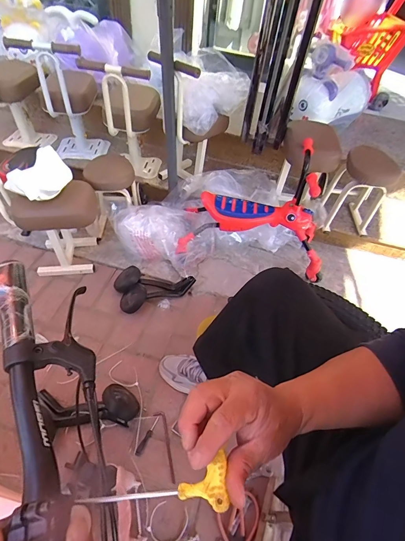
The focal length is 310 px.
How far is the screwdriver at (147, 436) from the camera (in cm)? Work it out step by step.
Edge pixels: (158, 414), (136, 455)
Actual span across the view ≈ 12.4 cm
Apparent span = sqrt((158 - 136)^2 + (455 - 414)^2) = 47 px
Distance = focal length * actual span / apparent span = 310 * 12.4 / 47 = 81.8 cm
